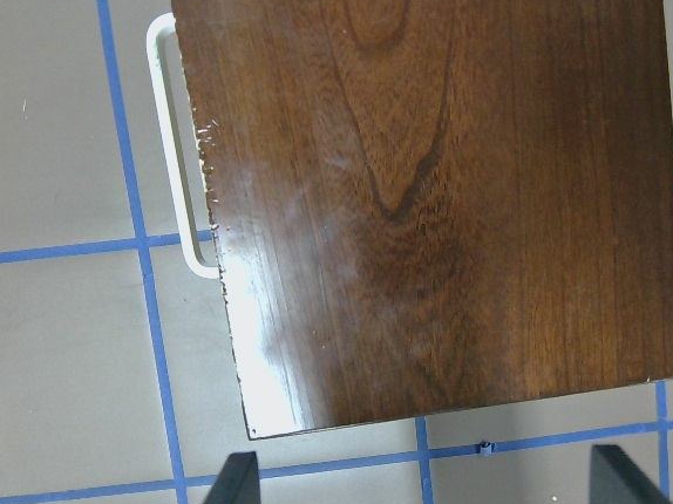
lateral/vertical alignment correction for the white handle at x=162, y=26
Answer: 14.7 cm to the left and 18.4 cm up, then it's aligned.
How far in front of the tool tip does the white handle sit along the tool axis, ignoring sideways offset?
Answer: Still 19.4 cm.
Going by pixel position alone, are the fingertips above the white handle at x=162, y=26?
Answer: No.
